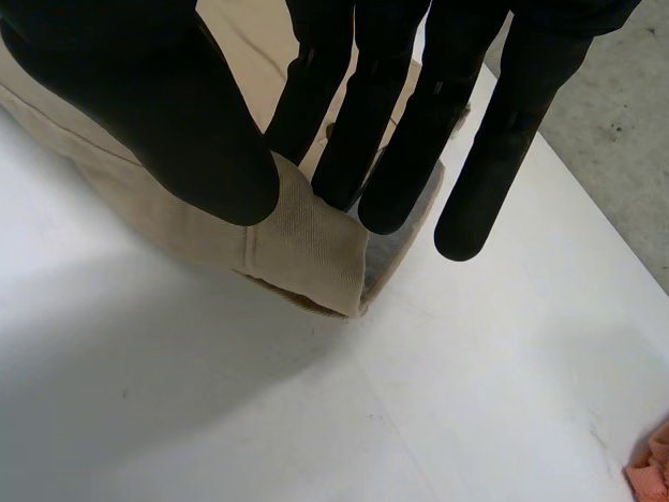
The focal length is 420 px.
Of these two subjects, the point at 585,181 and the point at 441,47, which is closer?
the point at 441,47

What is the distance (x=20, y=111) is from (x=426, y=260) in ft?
0.77

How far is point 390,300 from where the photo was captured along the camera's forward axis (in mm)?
248

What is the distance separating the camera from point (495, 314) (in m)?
0.30

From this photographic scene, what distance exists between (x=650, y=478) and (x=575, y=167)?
0.45 metres

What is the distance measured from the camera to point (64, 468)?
0.13 metres

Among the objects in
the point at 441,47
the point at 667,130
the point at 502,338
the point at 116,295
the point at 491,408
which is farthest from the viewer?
the point at 667,130

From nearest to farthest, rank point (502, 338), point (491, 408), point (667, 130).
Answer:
point (491, 408) < point (502, 338) < point (667, 130)

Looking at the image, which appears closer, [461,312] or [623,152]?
[461,312]

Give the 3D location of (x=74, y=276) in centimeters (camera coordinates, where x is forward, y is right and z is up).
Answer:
(15.6, -9.7, -0.9)

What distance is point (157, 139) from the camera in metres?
0.07

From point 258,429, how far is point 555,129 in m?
0.62

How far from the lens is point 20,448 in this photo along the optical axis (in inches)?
4.88

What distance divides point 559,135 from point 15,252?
663 millimetres

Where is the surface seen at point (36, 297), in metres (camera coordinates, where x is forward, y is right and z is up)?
(0.145, -0.104, -0.016)

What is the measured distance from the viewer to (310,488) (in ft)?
0.55

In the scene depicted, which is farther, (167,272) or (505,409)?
(505,409)

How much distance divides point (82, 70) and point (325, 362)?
0.17m

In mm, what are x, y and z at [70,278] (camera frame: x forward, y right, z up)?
(154, -98, -10)

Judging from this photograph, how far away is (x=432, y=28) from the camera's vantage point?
0.385 feet

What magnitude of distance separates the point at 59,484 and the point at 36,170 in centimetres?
11.7

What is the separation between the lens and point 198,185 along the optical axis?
0.08m

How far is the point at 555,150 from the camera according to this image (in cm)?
61.9
